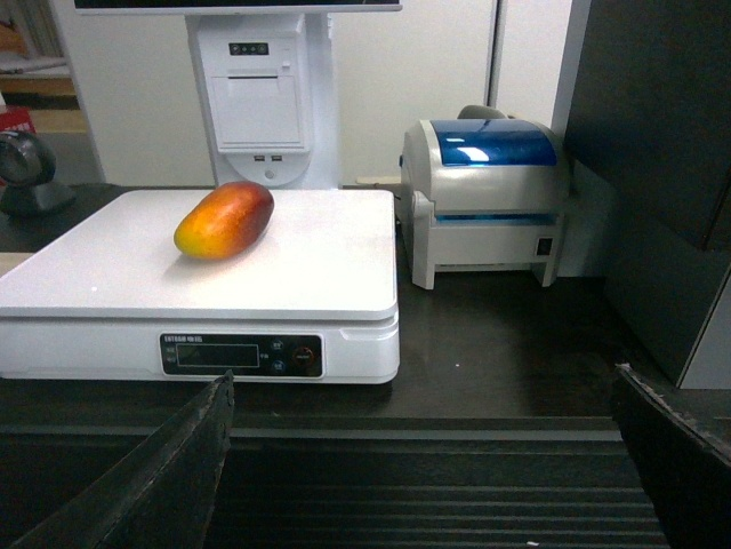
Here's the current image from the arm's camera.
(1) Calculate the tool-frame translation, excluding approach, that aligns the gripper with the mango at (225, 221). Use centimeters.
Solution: Left: 14.4 cm, down: 8.5 cm
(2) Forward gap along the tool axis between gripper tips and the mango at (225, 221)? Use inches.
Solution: 11.9 in
